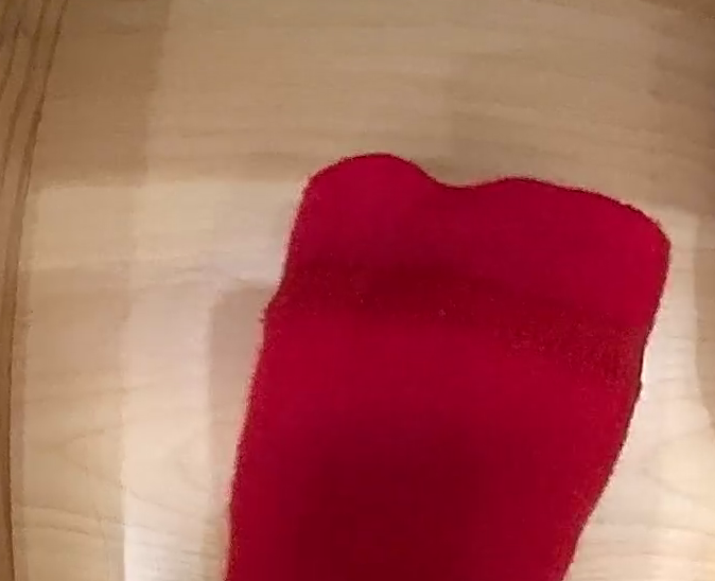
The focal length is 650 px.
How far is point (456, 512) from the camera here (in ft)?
0.238

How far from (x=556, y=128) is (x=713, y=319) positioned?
0.049 m

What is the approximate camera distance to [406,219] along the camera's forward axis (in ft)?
0.272

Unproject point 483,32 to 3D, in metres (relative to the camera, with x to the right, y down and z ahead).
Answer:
(0.025, -0.054, 0.125)

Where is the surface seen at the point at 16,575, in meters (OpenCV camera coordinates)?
(-0.070, 0.054, 0.110)

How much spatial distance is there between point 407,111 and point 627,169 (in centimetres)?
4.4

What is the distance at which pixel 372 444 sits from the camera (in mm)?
75

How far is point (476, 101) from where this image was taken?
0.404 feet

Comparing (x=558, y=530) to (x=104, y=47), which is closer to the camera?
(x=558, y=530)

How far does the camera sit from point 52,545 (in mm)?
113

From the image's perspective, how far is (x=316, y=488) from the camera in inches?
2.99

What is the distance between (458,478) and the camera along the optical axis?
0.239ft

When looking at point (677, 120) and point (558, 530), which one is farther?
point (677, 120)

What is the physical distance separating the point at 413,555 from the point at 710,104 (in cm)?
11.2

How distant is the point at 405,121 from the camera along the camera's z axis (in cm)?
12.3

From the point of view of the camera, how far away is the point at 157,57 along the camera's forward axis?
0.413ft

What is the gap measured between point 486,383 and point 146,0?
110mm

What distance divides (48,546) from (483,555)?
90mm

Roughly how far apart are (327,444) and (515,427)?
0.89 inches

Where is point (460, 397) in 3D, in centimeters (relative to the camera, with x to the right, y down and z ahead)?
(1.2, 1.2, 7.4)
